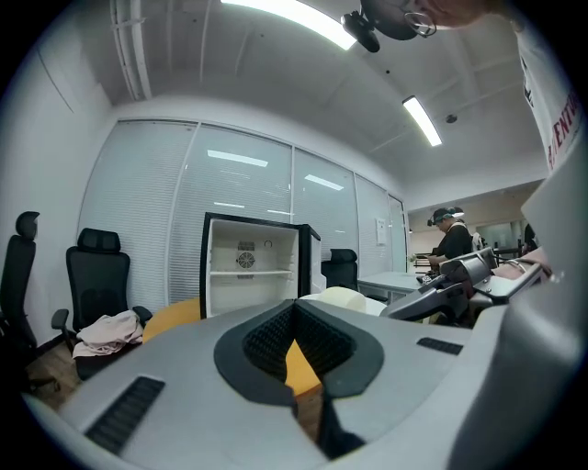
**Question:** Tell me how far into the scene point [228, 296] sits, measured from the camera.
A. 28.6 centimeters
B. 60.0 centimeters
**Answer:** B

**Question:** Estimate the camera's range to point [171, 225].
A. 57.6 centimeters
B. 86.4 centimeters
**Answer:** B

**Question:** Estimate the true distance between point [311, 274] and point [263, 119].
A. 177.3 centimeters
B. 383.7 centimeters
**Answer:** A

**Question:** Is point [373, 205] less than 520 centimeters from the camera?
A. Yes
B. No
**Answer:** A

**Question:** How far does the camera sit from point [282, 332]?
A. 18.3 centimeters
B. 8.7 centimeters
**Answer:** B

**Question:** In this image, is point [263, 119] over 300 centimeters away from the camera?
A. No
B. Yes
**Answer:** A

